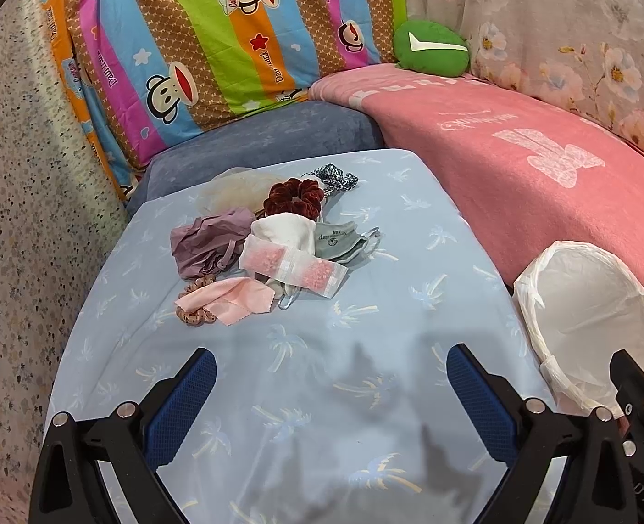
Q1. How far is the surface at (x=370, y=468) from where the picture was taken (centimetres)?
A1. 18.3

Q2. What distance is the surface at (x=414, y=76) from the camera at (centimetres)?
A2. 88.4

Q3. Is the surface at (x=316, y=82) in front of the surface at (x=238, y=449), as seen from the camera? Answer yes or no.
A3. no

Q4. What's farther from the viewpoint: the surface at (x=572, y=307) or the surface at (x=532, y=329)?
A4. surface at (x=572, y=307)

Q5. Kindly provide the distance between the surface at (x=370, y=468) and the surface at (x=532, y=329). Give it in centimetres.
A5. 20.4

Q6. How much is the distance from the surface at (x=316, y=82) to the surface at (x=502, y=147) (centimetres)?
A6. 85.8

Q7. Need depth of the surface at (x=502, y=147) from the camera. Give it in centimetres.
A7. 42.2

